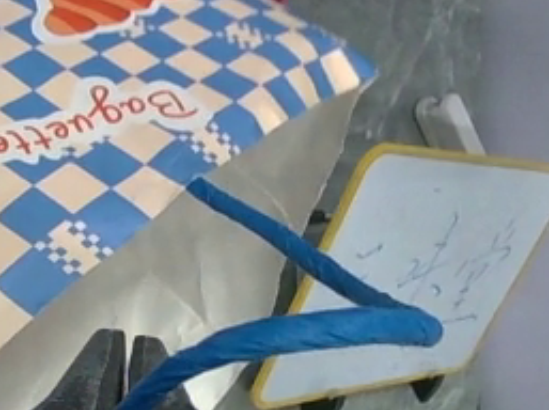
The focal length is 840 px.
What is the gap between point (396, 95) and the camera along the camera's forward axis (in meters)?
0.803

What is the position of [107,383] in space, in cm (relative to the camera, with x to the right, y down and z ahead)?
(-2.3, 2.5, 11.4)

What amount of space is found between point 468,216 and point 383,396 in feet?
0.640

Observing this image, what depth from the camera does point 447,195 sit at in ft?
2.036

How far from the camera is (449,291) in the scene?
70.4cm

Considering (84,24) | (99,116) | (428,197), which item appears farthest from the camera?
(428,197)

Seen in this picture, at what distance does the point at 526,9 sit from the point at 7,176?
87.1 centimetres

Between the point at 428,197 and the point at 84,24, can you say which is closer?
the point at 84,24

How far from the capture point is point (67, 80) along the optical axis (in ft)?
0.652

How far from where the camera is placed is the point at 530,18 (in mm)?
949

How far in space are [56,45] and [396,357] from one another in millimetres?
542

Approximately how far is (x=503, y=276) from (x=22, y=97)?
62.9 centimetres

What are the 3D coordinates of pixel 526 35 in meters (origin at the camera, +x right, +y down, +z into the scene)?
(0.267, -0.181, 0.950)

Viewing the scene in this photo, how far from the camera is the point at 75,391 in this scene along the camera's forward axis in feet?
0.357

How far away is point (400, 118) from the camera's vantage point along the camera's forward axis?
80.6cm

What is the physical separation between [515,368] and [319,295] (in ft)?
1.379

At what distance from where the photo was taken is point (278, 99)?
0.207 meters

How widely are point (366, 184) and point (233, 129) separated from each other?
35.6 cm

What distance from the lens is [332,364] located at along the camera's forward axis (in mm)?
634

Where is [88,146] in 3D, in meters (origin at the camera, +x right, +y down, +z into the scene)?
(-0.041, -0.013, 0.183)

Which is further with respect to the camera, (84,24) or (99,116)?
(84,24)

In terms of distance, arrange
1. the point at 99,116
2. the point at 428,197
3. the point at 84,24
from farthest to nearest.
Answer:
the point at 428,197 → the point at 84,24 → the point at 99,116
